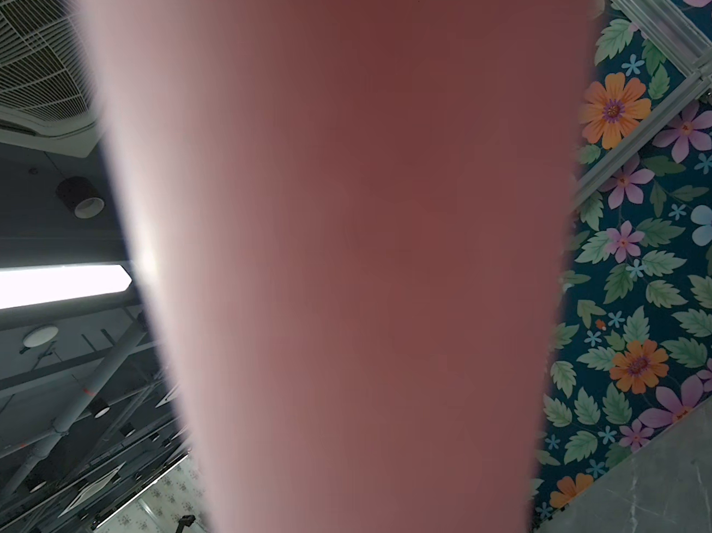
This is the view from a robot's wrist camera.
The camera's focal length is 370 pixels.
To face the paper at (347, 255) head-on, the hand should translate 0.2 inches to the left and 2.8 inches up.
